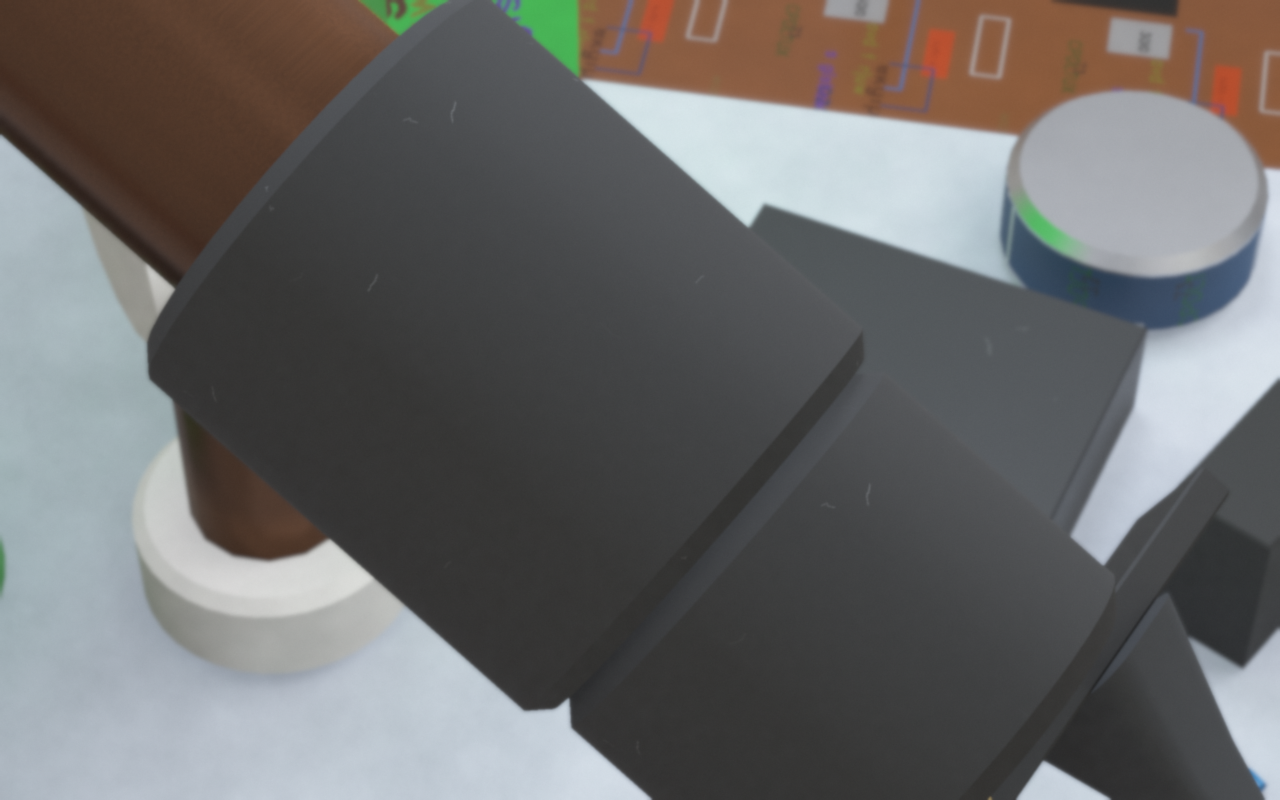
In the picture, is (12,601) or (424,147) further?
(12,601)

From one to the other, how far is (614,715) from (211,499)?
0.51m

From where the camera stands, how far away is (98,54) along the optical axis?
444 mm

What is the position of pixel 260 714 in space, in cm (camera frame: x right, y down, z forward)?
(-11.1, 9.2, 95.8)

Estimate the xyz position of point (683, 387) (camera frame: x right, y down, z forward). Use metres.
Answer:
(0.006, -0.002, 0.433)

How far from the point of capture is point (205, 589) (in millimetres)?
945

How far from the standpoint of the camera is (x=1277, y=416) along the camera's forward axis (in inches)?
37.76

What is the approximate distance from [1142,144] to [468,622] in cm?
65.9

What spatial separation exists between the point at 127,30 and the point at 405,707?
536mm

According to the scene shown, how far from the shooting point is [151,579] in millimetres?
959

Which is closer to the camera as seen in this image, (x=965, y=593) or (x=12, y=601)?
(x=965, y=593)

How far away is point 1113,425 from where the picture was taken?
3.312 ft

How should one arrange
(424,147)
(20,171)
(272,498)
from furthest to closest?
(20,171) > (272,498) > (424,147)

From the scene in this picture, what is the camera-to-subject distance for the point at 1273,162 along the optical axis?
88.53 inches

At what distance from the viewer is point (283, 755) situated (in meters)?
0.95

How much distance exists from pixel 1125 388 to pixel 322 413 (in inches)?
23.68

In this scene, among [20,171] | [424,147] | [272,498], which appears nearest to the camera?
[424,147]

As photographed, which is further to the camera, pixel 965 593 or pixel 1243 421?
pixel 1243 421

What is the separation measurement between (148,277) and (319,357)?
0.41m

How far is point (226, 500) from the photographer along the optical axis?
933mm

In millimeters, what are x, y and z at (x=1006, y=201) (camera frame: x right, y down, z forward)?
(119, -65, 1065)

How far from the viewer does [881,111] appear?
2282 mm

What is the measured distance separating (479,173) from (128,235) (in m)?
0.06
